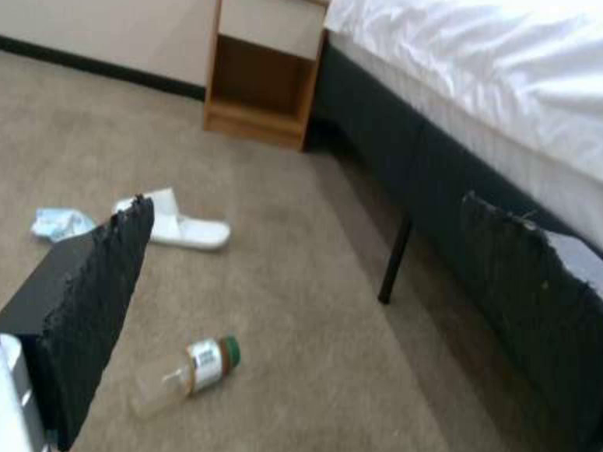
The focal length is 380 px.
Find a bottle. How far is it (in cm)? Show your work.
Position in the image: (168, 380)
Opposite edges: (131, 398), (237, 345)
Size in pixels = sqrt((237 - 131)^2 + (398 - 345)^2) = 119 px
True size ≈ 16.9 cm
Distance = focal length * true size / size in pixels = 380 * 16.9 / 119 = 54.0 cm
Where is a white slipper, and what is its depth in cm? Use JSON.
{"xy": [178, 229], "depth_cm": 87.0}
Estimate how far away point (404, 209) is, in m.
0.854
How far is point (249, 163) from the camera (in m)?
1.328
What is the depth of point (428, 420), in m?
0.667
